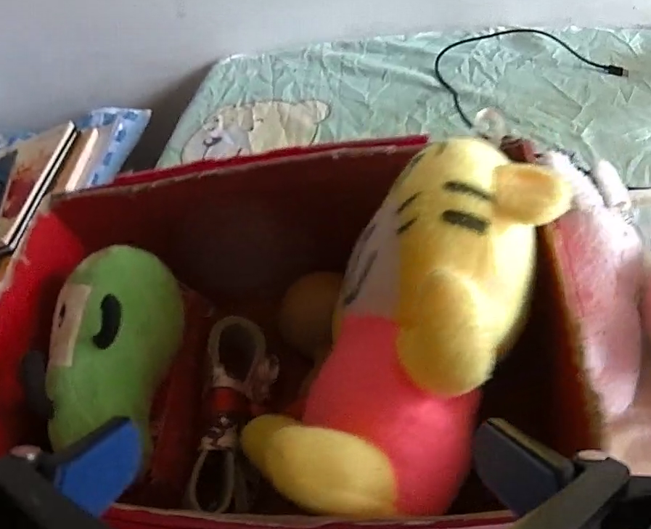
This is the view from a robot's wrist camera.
Along the camera's viewing axis, pixel (424, 213) is 206 mm out.
Pixel (425, 155) is at a depth of 228 mm.
The range from the camera to pixel (141, 259) is 278 mm.
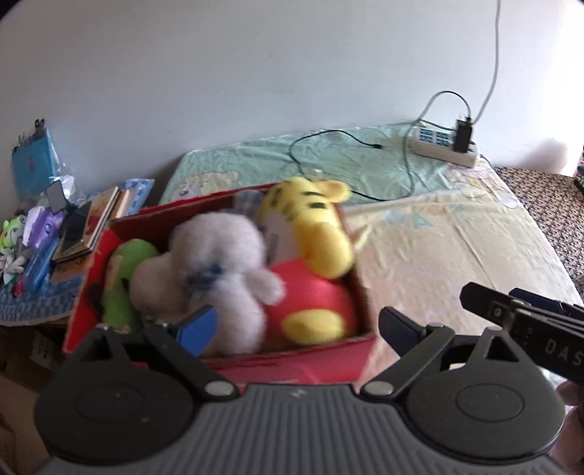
Along the camera's viewing axis, pixel (373, 294) is 339 mm out.
Pixel (237, 138) is at a depth of 652 mm.
The range from the camera to pixel (112, 156) is 620 mm.
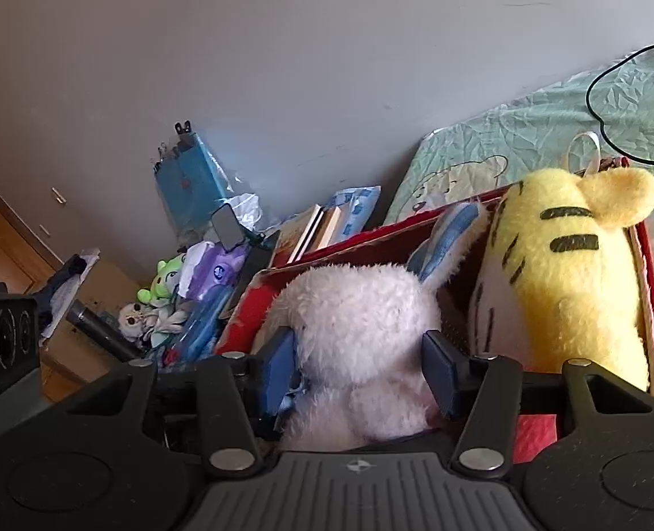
Along the camera's viewing axis, pixel (512, 301) is 137 mm out.
Pixel (352, 440) is at a depth of 128 mm.
The range from the camera to pixel (45, 319) is 1031 mm.
